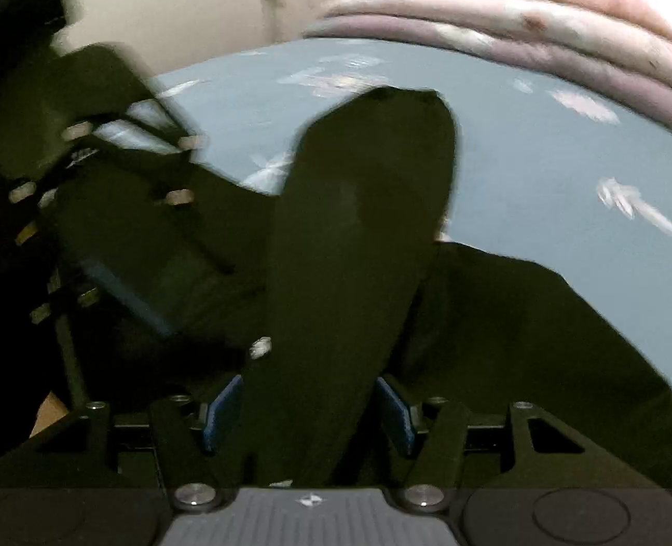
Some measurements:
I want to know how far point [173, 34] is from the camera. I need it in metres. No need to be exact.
1.44 metres

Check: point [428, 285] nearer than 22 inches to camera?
yes

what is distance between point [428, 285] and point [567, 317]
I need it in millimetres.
96 millimetres

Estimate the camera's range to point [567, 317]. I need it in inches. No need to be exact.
8 inches

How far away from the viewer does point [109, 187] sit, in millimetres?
157 millimetres

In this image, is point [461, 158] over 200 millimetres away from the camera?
yes

